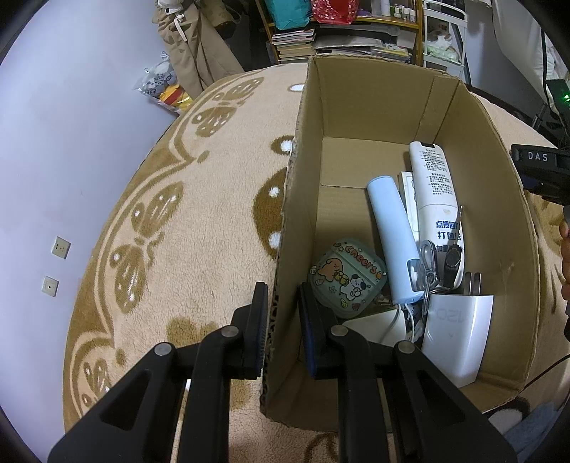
1. How big is the depth gap between the plush toy bag at x=164, y=89 and the white remote at x=433, y=182 in cm? Return JSON.
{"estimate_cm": 61.4}
2. How big is the depth gap between pixel x=140, y=179 and the white charger at x=456, y=338 in cm? Return JSON.
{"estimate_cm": 23.2}
3. So how far away from us is the cartoon earbud case at x=347, y=278 in this picture in cm? Return JSON.
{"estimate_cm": 14.9}
4. Estimate the distance between the camera and the light blue cylinder at x=392, y=235. Give it in cm. Return JSON.
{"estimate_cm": 15.0}
5. Pixel x=236, y=409 — depth in cm? Return JSON.
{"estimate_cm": 14.7}
6. Tell me how far into the scene pixel x=325, y=297 sits, measured from the camera. Give it in cm. Return JSON.
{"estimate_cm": 14.8}
7. Pixel x=277, y=172 nearer to the lens than the cardboard box at x=285, y=228? Return JSON.
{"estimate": false}
8. hey which is further back, pixel x=236, y=270 or pixel x=298, y=251
Return JSON.
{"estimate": "pixel x=236, y=270"}
